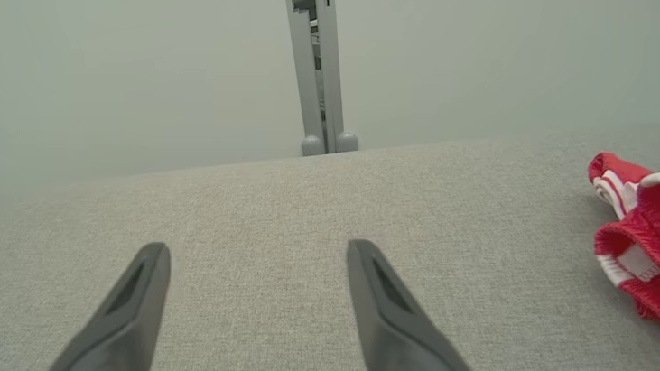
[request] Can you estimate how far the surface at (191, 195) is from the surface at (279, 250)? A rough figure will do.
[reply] 15 centimeters.
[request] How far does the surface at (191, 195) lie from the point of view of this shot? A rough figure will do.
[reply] 45 centimeters.
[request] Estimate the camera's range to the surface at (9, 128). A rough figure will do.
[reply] 88 centimeters.
